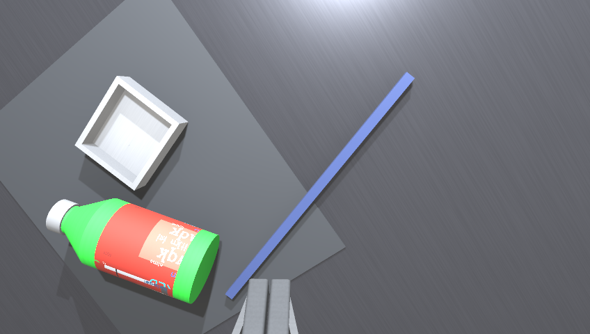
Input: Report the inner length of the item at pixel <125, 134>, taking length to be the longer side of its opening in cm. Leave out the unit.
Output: 7
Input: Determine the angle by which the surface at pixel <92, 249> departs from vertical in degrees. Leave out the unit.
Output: 88
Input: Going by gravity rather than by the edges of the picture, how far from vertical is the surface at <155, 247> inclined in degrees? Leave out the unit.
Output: 55
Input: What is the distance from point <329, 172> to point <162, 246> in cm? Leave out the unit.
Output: 15
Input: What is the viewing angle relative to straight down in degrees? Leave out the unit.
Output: 13
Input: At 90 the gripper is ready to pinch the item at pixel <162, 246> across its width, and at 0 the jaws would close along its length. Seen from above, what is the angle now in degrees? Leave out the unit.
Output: 17
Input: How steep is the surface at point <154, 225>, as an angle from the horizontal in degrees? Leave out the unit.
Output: 68
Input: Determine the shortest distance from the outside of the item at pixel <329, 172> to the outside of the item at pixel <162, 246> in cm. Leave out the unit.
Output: 2
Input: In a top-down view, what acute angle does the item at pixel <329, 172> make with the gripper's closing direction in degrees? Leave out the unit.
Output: 53
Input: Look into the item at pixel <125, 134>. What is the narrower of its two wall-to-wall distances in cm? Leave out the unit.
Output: 6
